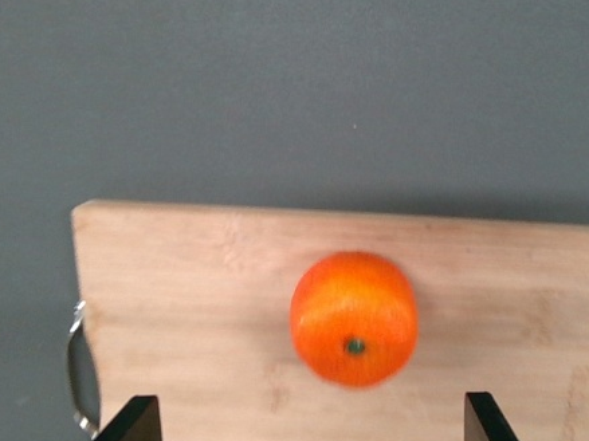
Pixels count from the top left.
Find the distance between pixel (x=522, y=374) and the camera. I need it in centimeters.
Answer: I'd estimate 30.3 centimeters.
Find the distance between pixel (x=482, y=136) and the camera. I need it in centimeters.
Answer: I'd estimate 28.3 centimeters.
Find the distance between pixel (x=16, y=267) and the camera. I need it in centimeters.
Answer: I'd estimate 33.6 centimeters.
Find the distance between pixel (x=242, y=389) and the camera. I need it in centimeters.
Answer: I'd estimate 32.8 centimeters.
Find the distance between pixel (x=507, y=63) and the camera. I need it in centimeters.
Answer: I'd estimate 27.1 centimeters.
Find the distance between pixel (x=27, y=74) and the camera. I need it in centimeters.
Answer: I'd estimate 30.3 centimeters.
